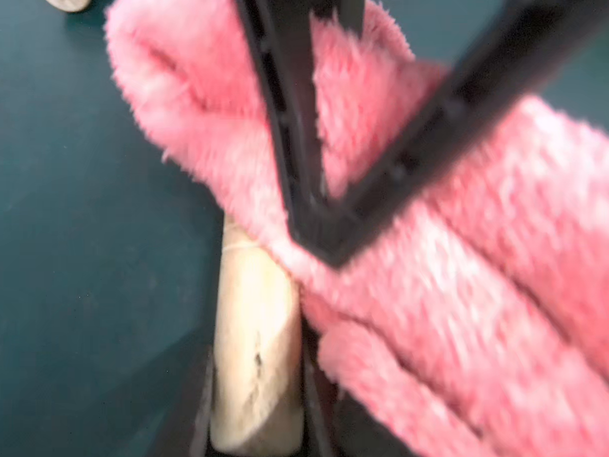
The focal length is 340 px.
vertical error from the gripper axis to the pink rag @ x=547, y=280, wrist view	4.8 centimetres up
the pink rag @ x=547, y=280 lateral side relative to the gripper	right
